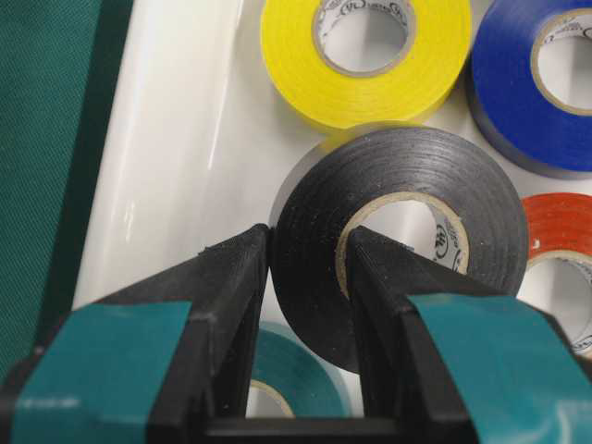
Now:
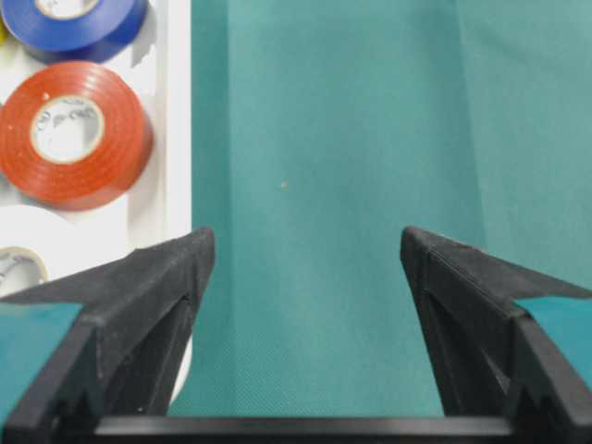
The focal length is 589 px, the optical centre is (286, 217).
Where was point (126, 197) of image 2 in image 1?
out of view
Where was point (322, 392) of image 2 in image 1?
out of view
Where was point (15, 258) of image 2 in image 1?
out of view
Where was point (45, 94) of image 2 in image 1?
[536, 242]
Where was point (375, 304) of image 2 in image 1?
out of view
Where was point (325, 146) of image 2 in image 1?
out of view
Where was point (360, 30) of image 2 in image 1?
out of view
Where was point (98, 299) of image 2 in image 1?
on the gripper
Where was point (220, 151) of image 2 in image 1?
out of view
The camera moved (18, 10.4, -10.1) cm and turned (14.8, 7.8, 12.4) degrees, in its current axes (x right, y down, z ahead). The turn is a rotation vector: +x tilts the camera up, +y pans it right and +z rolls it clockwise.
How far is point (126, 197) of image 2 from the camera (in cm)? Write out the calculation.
Same point in image 1: out of view, so can't triangulate
Depth ~ 29.5 cm
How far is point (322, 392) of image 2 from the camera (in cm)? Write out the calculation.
Same point in image 1: out of view, so can't triangulate
Depth ~ 26.3 cm
